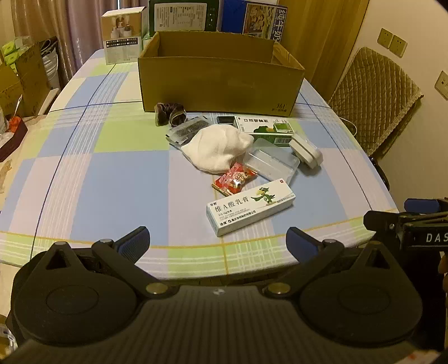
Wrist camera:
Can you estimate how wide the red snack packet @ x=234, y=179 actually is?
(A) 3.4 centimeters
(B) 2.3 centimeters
A
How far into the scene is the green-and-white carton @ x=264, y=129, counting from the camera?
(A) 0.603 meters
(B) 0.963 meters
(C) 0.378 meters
C
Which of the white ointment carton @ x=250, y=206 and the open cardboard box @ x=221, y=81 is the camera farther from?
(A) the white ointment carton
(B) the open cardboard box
B
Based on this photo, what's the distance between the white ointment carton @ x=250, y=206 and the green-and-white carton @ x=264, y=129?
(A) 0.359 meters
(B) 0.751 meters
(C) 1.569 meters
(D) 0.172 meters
D
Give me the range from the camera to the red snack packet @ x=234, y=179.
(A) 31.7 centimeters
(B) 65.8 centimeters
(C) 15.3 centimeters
A
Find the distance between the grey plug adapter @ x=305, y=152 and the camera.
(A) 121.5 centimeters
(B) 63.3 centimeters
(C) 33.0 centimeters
C
